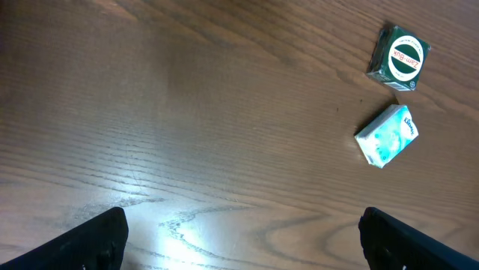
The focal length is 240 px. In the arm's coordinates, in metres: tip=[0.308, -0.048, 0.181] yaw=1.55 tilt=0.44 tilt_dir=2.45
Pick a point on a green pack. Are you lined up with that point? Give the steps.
Green pack: pixel (397, 64)
Spot straight below the gripper: (192, 146)
Gap right in the picture ≈ 0.254 m
Gap up in the picture ≈ 0.101 m
Picture right, in the arm's axes = (cos(yaw), sin(yaw)) = (cos(1.55), sin(1.55)) = (0.021, 1.000)
Picture up, in the arm's axes = (-sin(yaw), cos(yaw)) = (-1.000, 0.021)
Move = gap right × picture right + gap up × picture up = 0.254 × (0.021, 1.000) + 0.101 × (-1.000, 0.021) = (-0.096, 0.256) m
Goal = tip + move = (0.308, -0.048) + (-0.096, 0.256) = (0.212, 0.208) m
Length of the move = √((-0.096)² + 0.256²) = 0.273 m
Lined up (within 0.02 m)? 0.273 ≥ 0.02, so no
